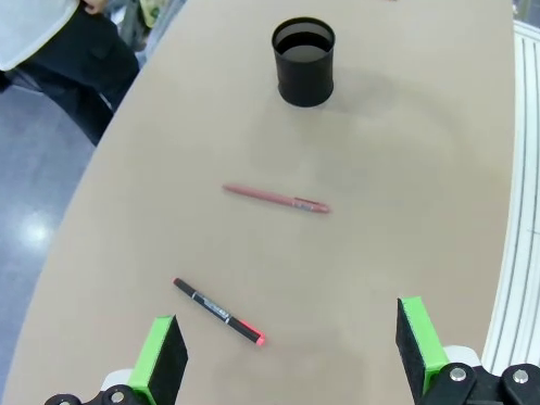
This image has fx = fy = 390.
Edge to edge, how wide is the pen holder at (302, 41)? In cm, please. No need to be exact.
7 cm

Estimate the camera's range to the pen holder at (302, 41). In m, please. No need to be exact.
0.53 m from the camera.

